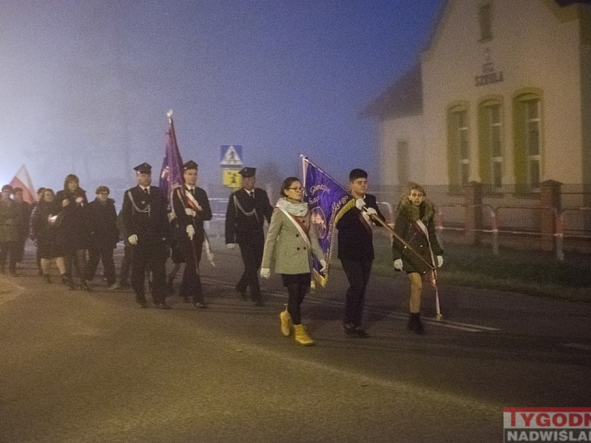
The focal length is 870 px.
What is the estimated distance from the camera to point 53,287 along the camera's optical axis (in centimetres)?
1469

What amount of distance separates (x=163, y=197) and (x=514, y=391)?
6.20 metres

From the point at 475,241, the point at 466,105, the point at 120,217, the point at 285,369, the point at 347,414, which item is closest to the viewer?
the point at 347,414

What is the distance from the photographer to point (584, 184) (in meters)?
18.6

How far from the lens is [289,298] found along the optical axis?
894cm

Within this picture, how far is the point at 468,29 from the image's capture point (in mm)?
25031

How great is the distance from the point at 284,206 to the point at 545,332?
3159mm

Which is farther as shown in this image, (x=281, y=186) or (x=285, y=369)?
(x=281, y=186)

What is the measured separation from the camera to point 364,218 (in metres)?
9.13

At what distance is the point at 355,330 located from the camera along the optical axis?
9305 millimetres

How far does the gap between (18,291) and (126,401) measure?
8187mm

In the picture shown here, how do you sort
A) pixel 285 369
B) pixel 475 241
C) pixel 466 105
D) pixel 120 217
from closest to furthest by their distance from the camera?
pixel 285 369 → pixel 120 217 → pixel 475 241 → pixel 466 105

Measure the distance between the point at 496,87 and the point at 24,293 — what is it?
14886mm

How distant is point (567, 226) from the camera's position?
1792cm

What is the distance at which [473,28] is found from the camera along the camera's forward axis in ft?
81.6

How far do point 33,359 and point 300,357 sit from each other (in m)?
2.61

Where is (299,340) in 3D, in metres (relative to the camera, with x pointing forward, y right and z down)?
(8.87, 0.04, 1.21)

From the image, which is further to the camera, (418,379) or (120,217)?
(120,217)

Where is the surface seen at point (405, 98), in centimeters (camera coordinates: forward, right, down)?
(3088, 388, -435)

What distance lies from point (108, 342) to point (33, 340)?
2.97 feet

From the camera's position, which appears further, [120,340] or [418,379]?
[120,340]

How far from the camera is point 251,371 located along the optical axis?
768 cm

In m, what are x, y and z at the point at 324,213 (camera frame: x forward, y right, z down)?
(9.96, 0.33, -0.09)
